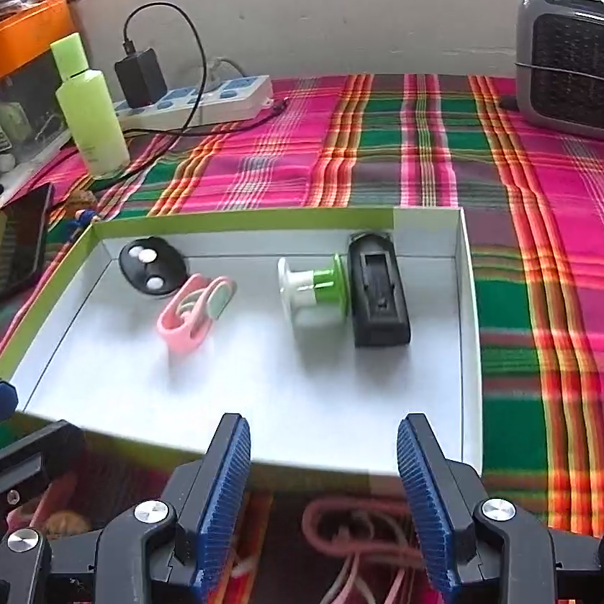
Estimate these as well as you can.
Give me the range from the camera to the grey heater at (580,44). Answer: 10.6 inches.
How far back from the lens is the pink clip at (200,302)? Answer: 9.0 inches.
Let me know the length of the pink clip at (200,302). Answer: 1.8 inches.
